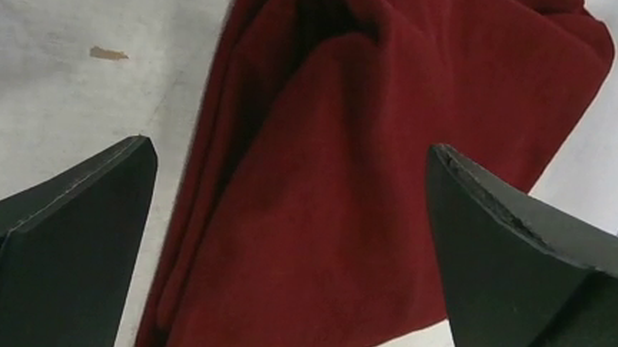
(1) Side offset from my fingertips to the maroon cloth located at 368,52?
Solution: About 23 mm to the right, I think.
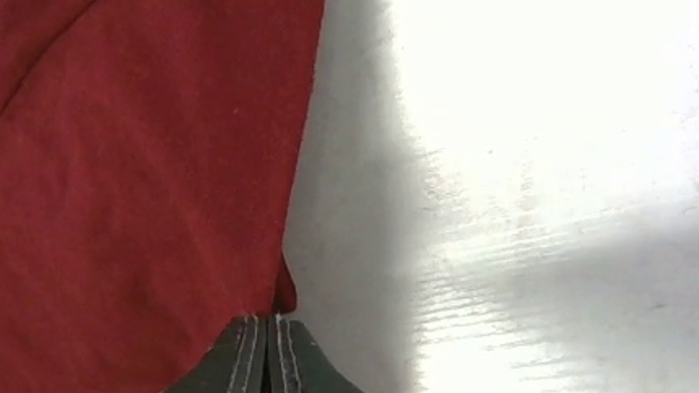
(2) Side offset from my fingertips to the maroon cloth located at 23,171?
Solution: About 88 mm to the left, I think.
